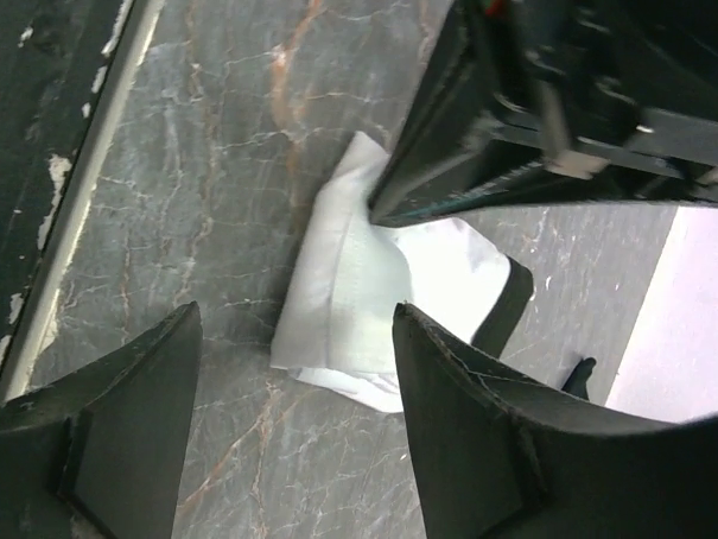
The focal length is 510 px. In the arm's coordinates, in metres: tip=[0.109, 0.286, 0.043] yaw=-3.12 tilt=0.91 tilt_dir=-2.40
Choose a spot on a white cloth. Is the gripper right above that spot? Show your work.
White cloth: pixel (429, 265)
Where the gripper would land: (222, 279)
Error right in the picture ≈ 0.095 m
Error up in the picture ≈ -0.014 m (measured parallel to the ground, though from here the point appears above the landing spot)
Picture right, in the arm's axes = (cos(yaw), sin(yaw)) = (cos(-3.12), sin(-3.12)) = (-1.000, -0.022)
Picture up, in the arm's axes = (-sin(yaw), cos(yaw)) = (0.022, -1.000)
Move = error right · picture right + error up · picture up = 0.095 · (-1.000, -0.022) + (-0.014) · (0.022, -1.000) = (-0.095, 0.012) m
New position = tip + move = (0.109, 0.286) + (-0.095, 0.012) = (0.014, 0.298) m
Distance to move = √((-0.095)² + 0.012²) = 0.096 m
Lined up (within 0.02 m)? 0.096 ≥ 0.02, so no
